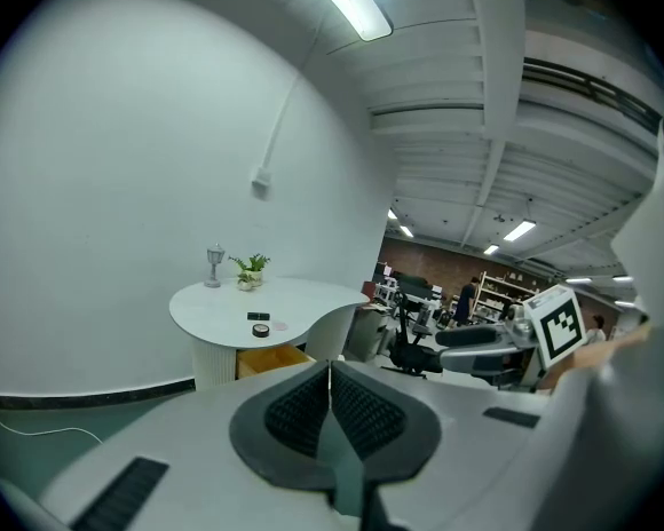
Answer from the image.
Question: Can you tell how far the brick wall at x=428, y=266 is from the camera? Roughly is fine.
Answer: 526 cm.

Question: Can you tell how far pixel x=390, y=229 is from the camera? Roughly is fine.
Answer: 514 cm.

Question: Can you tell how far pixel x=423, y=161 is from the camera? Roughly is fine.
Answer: 226 cm.

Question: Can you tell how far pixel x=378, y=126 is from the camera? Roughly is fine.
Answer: 162 cm.

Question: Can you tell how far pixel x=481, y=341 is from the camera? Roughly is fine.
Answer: 20 cm.

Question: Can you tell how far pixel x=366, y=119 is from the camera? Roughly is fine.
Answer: 156 cm.

